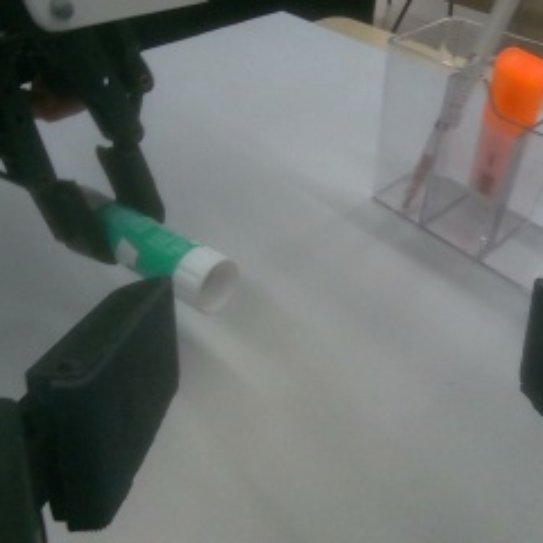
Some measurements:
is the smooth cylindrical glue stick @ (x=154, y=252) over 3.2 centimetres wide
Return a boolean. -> false
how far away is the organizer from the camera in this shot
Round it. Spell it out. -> twenty-five centimetres
